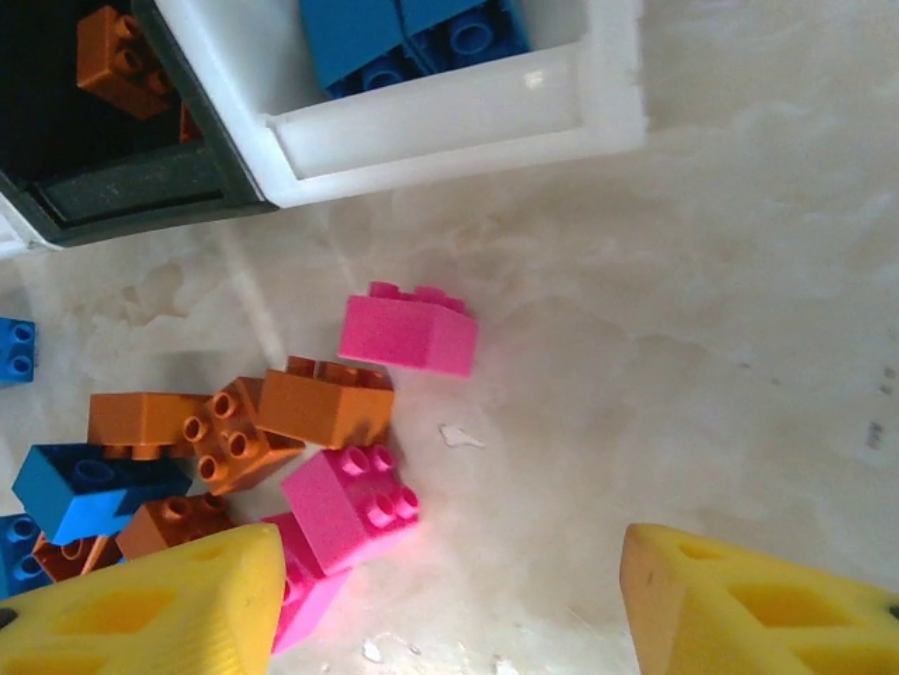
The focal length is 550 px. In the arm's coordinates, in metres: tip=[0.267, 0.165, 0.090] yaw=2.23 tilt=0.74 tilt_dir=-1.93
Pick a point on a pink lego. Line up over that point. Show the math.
Pink lego: pixel (423, 329)
Where the gripper would land: (566, 499)
Error right in the image ≈ -0.030 m
Error up in the image ≈ 0.049 m
Image right, in the arm's axes = (cos(yaw), sin(yaw)) = (cos(2.23), sin(2.23)) = (-0.612, 0.790)
Image up, in the arm's axes = (-sin(yaw), cos(yaw)) = (-0.790, -0.612)
Move = error right × image right + error up × image up = -0.030 × (-0.612, 0.790) + 0.049 × (-0.790, -0.612) = (-0.020, -0.054) m
Goal = tip + move = (0.267, 0.165) + (-0.020, -0.054) = (0.247, 0.111) m
Distance to move = √((-0.020)² + (-0.054)²) = 0.058 m
Already lined up (within 0.02 m)? 0.058 ≥ 0.02, so no
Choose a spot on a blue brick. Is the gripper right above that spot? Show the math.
Blue brick: pixel (79, 495)
Where the gripper would land: (566, 499)
Error right in the image ≈ -0.152 m
Error up in the image ≈ -0.001 m
Image right, in the arm's axes = (cos(yaw), sin(yaw)) = (cos(2.23), sin(2.23)) = (-0.612, 0.790)
Image up, in the arm's axes = (-sin(yaw), cos(yaw)) = (-0.790, -0.612)
Move = error right × image right + error up × image up = -0.152 × (-0.612, 0.790) + (-0.001) × (-0.790, -0.612) = (0.094, -0.119) m
Goal = tip + move = (0.267, 0.165) + (0.094, -0.119) = (0.361, 0.046) m
Distance to move = √(0.094² + (-0.119)²) = 0.152 m
Lined up (within 0.02 m)? 0.152 ≥ 0.02, so no
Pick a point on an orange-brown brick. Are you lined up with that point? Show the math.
Orange-brown brick: pixel (332, 404)
Where the gripper would land: (566, 499)
Error right in the image ≈ -0.061 m
Error up in the image ≈ 0.029 m
Image right, in the arm's axes = (cos(yaw), sin(yaw)) = (cos(2.23), sin(2.23)) = (-0.612, 0.790)
Image up, in the arm's axes = (-sin(yaw), cos(yaw)) = (-0.790, -0.612)
Move = error right × image right + error up × image up = -0.061 × (-0.612, 0.790) + 0.029 × (-0.790, -0.612) = (0.014, -0.066) m
Goal = tip + move = (0.267, 0.165) + (0.014, -0.066) = (0.281, 0.099) m
Distance to move = √(0.014² + (-0.066)²) = 0.067 m
Lined up (within 0.02 m)? 0.067 ≥ 0.02, so no
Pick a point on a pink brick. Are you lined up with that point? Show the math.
Pink brick: pixel (311, 591)
Where the gripper would land: (566, 499)
Error right in the image ≈ -0.078 m
Error up in the image ≈ -0.031 m
Image right, in the arm's axes = (cos(yaw), sin(yaw)) = (cos(2.23), sin(2.23)) = (-0.612, 0.790)
Image up, in the arm's axes = (-sin(yaw), cos(yaw)) = (-0.790, -0.612)
Move = error right × image right + error up × image up = -0.078 × (-0.612, 0.790) + (-0.031) × (-0.790, -0.612) = (0.072, -0.043) m
Goal = tip + move = (0.267, 0.165) + (0.072, -0.043) = (0.339, 0.122) m
Distance to move = √(0.072² + (-0.043)²) = 0.084 m
Lined up (within 0.02 m)? 0.084 ≥ 0.02, so no
